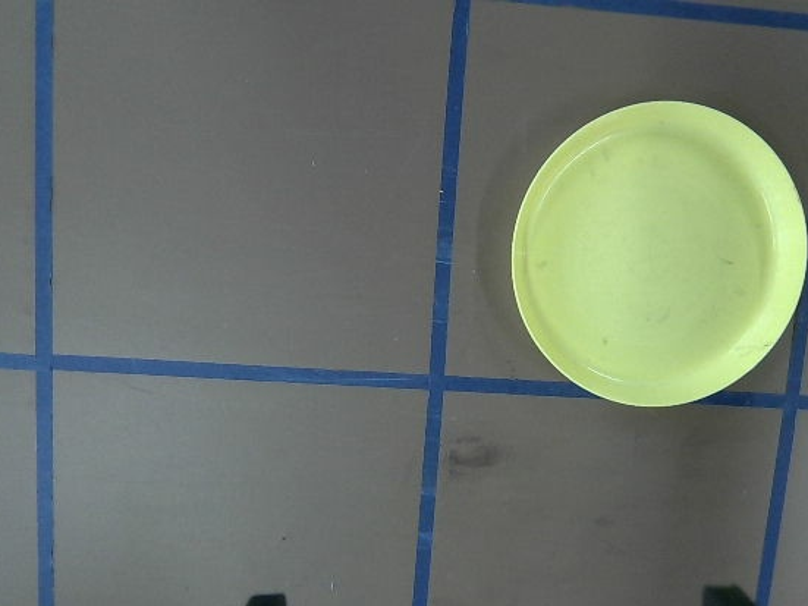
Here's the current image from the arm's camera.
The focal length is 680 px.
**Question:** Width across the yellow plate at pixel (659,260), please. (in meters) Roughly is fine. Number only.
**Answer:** 0.18

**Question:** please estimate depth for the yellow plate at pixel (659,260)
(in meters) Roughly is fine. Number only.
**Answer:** 0.43

